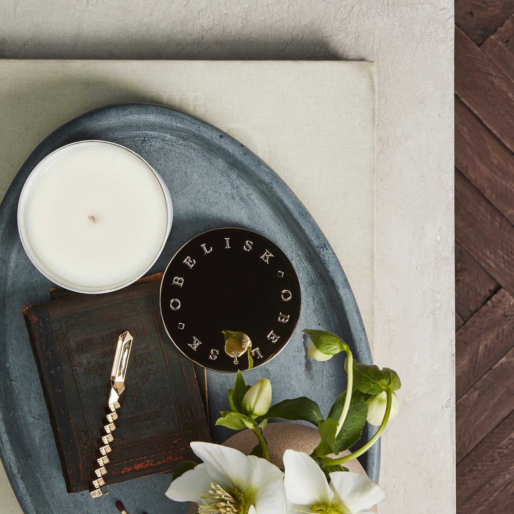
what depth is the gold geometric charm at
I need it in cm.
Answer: 44.6 cm
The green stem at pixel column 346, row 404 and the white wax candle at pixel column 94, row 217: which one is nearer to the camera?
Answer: the green stem
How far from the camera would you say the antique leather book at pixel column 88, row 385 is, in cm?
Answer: 45.2 cm
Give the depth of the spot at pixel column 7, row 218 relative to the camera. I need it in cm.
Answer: 44.8 cm
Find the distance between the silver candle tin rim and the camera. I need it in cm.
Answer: 42.8 cm
